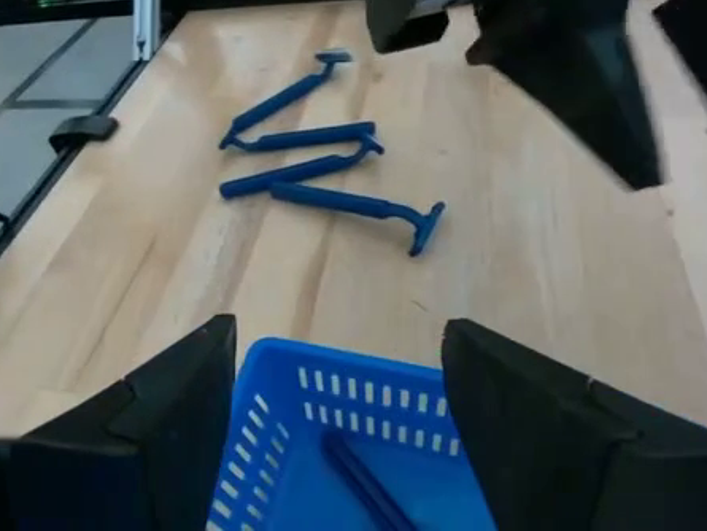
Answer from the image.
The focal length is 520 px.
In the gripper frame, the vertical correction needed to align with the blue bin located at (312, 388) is 76 mm down.
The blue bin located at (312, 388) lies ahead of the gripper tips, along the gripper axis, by 87 mm.
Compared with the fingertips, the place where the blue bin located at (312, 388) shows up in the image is lower.
